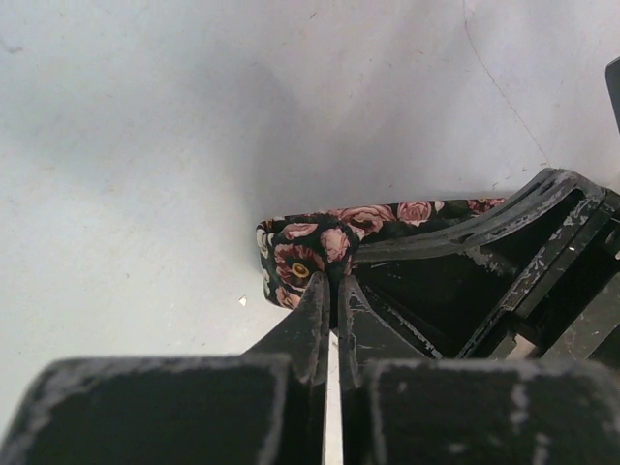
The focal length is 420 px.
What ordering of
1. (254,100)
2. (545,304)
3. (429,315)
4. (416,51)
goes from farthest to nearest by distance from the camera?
1. (416,51)
2. (254,100)
3. (429,315)
4. (545,304)

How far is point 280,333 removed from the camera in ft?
0.296

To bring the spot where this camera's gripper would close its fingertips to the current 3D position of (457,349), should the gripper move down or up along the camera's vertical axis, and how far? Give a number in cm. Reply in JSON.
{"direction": "down", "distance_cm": 2.4}

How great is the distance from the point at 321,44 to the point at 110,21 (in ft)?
0.263

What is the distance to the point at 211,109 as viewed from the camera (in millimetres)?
168

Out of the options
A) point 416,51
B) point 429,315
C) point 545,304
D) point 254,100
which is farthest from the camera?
point 416,51

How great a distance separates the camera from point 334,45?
0.182 metres

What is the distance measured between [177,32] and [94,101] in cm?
3.9

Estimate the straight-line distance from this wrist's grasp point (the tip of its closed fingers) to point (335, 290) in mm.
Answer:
22

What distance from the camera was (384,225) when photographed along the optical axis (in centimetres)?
19.8

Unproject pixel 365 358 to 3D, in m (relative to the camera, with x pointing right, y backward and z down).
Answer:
(0.010, -0.075, 0.023)

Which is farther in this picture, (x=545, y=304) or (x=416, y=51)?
(x=416, y=51)

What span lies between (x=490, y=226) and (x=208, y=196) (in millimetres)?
111

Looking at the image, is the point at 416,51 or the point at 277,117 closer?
the point at 277,117

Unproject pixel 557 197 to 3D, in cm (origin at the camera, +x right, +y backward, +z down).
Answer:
(7.5, -12.1, -1.1)

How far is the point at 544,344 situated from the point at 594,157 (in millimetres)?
235

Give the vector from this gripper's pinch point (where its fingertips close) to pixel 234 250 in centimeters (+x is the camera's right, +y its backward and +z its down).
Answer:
(-4.3, -4.0, -1.0)

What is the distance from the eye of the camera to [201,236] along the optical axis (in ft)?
0.593

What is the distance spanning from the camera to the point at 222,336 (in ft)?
0.648

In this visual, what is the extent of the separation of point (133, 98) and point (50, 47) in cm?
2.7

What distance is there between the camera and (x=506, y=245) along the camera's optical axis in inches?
5.19

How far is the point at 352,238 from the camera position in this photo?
0.150 m

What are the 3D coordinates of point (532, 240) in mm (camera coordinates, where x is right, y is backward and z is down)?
(72, -129, 3)

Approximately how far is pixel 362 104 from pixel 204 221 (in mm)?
91

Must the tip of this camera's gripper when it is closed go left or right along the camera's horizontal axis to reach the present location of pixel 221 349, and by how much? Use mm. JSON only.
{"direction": "left", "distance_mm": 51}

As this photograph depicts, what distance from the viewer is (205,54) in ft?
0.531

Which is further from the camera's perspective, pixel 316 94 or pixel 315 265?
pixel 316 94
